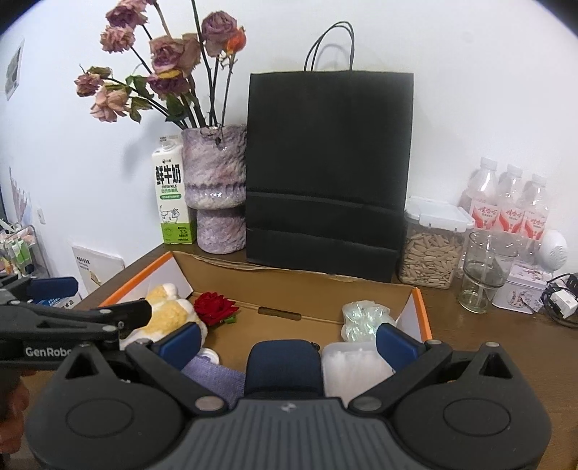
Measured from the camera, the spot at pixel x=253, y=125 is 38.1 cm away.
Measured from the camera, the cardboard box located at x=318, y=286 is 31.7 cm away.
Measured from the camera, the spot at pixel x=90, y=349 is 7.0 cm away.
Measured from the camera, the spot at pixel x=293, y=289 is 33.0 cm away.
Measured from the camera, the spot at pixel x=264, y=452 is 4.1 cm away.
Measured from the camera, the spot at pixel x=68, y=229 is 89.9 cm away.
